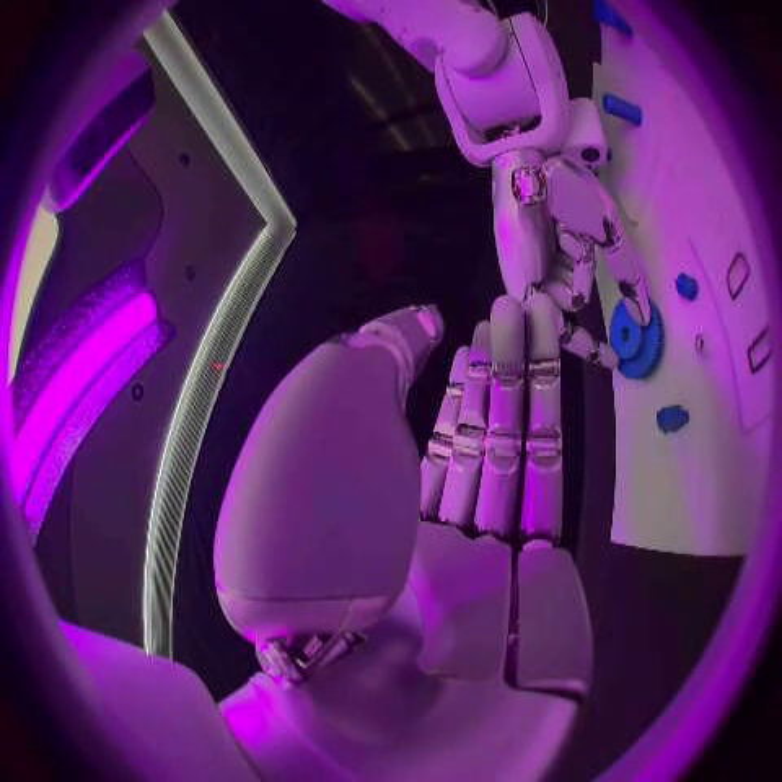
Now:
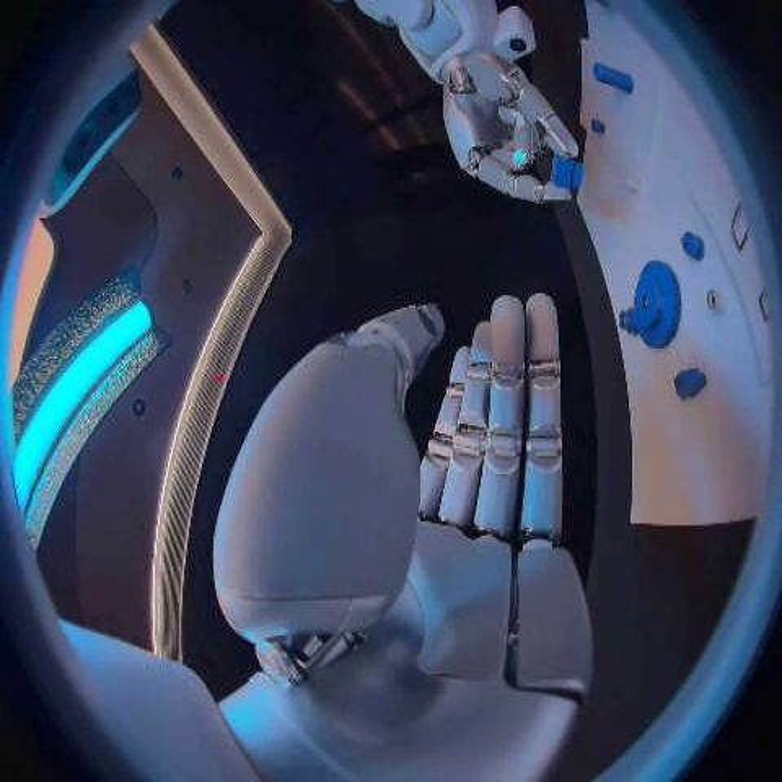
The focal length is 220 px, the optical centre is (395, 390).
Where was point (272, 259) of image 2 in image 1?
[276, 251]
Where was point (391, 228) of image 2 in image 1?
[395, 228]
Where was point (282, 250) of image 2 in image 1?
[286, 242]
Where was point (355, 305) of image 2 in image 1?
[357, 302]
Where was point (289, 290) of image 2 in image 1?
[291, 283]
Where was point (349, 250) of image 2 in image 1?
[353, 247]
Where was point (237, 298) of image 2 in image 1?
[238, 288]
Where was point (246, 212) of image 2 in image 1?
[252, 202]
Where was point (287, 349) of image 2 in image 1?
[288, 341]
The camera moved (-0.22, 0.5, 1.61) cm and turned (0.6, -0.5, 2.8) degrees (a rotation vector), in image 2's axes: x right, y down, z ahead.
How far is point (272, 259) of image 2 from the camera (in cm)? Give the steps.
In image 1: (276, 251)
Lens distortion: too large to triangulate
Estimated depth ≈ 147.0 cm
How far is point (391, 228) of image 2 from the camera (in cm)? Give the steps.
In image 1: (395, 228)
Lens distortion: too large to triangulate
Estimated depth ≈ 95.6 cm
